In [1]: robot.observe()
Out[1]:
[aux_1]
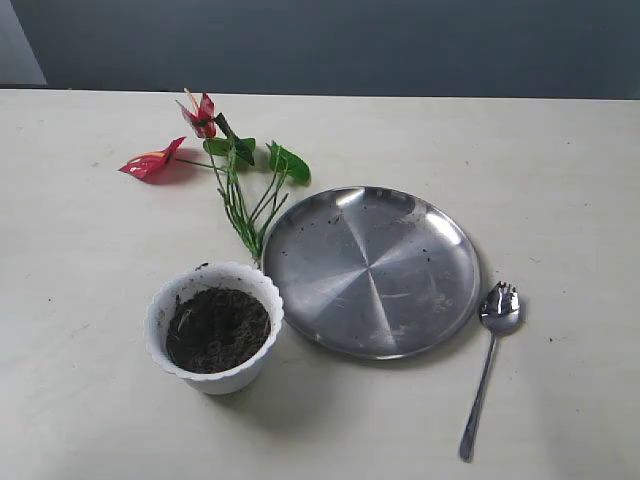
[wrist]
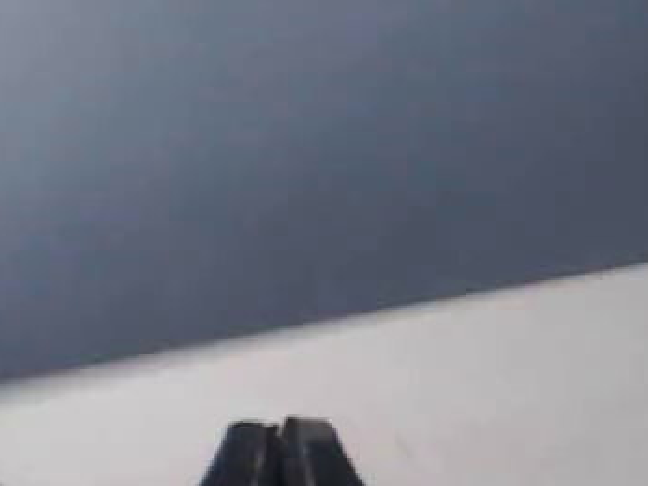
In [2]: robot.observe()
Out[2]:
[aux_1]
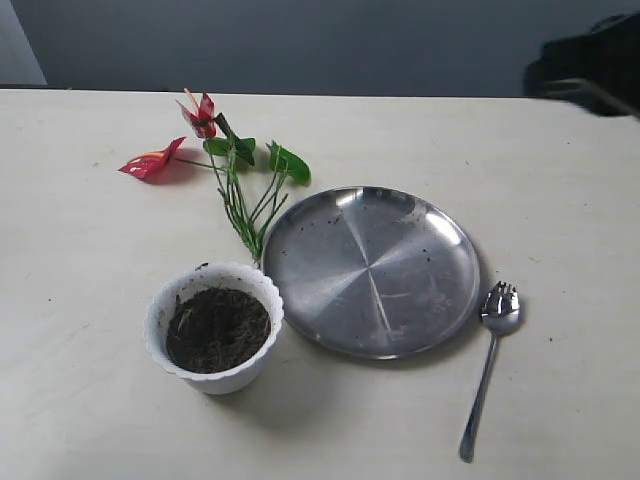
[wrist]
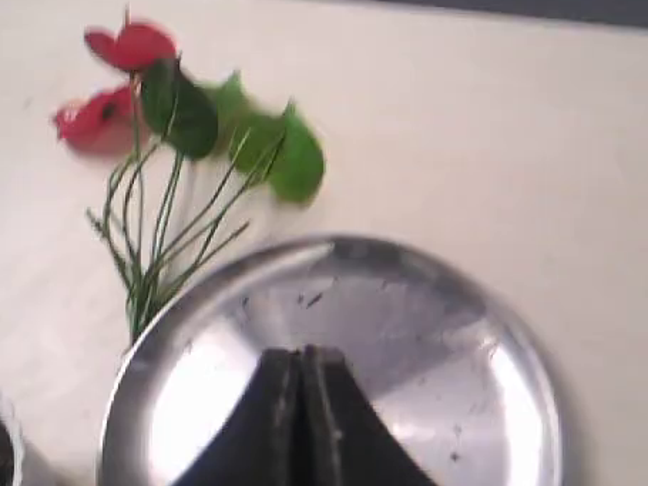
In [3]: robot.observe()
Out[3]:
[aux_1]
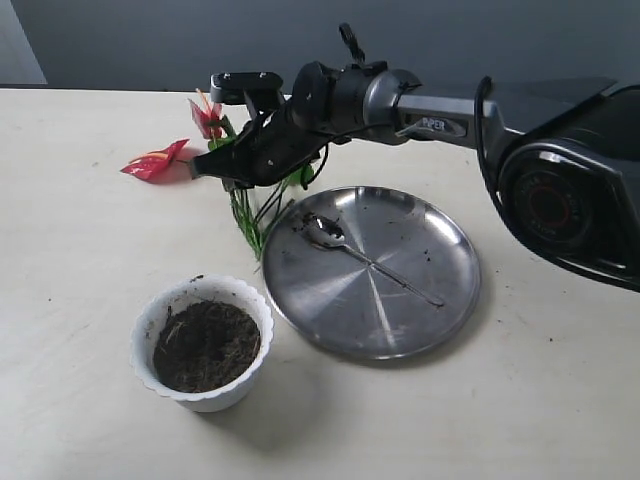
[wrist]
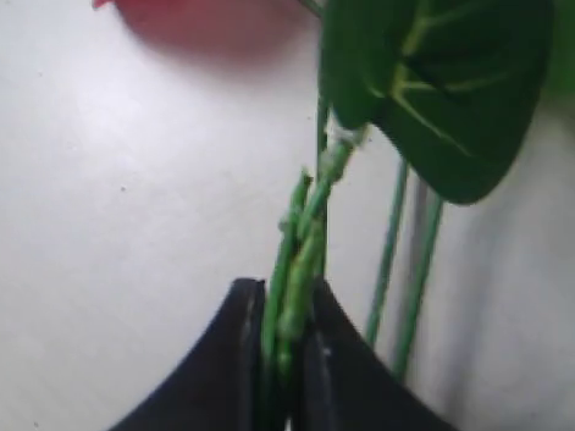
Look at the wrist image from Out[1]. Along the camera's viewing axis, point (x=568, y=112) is 0.903 m out.
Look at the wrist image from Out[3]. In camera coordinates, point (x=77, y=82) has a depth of 0.209 m.
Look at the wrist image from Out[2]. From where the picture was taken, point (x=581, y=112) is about 0.519 m away.
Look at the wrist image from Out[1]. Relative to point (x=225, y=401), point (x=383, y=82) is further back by 0.261 m.
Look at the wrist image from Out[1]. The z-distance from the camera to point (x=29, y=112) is 0.994 m.
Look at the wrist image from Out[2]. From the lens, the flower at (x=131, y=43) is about 0.517 m away.
